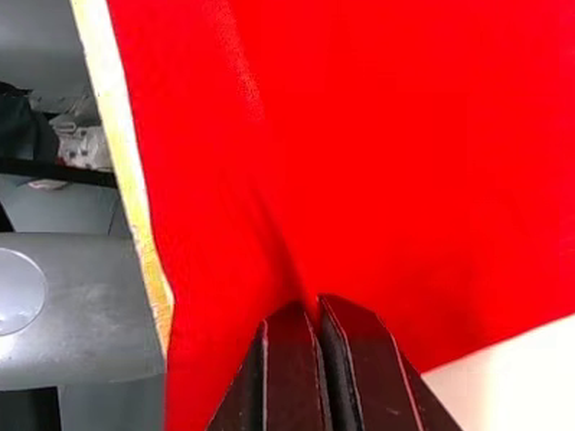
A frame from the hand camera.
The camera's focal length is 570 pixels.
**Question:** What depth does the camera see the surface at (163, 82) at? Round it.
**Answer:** 5 inches

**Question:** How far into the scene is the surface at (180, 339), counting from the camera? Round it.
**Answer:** 4 inches

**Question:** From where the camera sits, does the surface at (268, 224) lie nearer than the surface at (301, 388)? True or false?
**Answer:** false

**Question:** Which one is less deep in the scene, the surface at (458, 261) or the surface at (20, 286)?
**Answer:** the surface at (458, 261)

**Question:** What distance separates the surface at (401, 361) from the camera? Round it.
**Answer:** 3 inches

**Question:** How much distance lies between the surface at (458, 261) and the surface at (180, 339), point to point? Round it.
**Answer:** 2 inches

